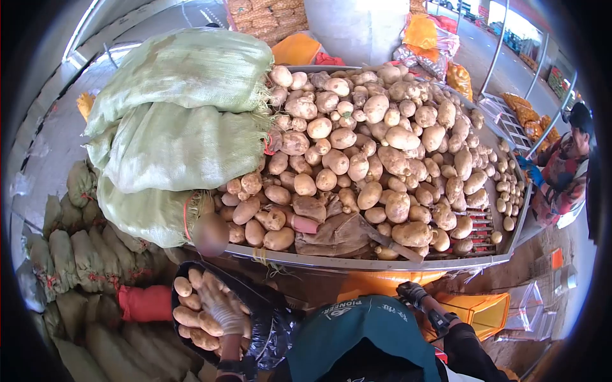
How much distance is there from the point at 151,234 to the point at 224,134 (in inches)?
14.99

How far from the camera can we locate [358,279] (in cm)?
73.5

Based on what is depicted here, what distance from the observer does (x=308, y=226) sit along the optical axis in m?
0.499

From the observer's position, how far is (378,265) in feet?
1.507

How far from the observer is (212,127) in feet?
1.503

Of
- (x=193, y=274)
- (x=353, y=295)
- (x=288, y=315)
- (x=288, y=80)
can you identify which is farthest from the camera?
(x=353, y=295)

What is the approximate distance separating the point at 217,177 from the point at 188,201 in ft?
0.408

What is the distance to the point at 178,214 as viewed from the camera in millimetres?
474

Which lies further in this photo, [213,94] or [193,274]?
[193,274]

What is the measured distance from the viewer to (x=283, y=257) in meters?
0.496

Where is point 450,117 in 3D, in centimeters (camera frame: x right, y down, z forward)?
(47.7, -25.6, 46.2)

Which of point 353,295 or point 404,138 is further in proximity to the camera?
point 353,295

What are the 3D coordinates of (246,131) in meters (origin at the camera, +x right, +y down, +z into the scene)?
(-0.152, -0.174, 0.493)

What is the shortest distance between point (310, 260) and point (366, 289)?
0.467 m

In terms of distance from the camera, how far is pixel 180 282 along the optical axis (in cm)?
56.8

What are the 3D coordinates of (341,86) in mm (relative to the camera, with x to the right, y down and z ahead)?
(119, -336, 526)

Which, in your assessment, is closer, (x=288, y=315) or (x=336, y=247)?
(x=336, y=247)

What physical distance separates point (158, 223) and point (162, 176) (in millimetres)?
150

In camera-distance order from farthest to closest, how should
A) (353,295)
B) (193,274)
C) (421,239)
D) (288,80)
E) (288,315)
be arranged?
(353,295)
(288,315)
(193,274)
(288,80)
(421,239)

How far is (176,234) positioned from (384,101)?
0.725m

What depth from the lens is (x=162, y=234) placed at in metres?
0.472

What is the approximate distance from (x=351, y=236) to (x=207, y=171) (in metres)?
0.429

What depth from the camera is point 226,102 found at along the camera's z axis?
18.74 inches
